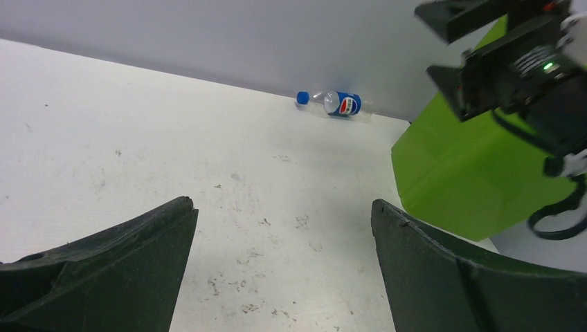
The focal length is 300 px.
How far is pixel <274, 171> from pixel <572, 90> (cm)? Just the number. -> 41.9
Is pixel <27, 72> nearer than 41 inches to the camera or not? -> Yes.
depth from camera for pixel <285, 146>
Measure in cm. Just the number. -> 61.8
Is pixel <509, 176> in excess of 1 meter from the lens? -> No.
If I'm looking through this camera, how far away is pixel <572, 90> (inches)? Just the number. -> 8.9
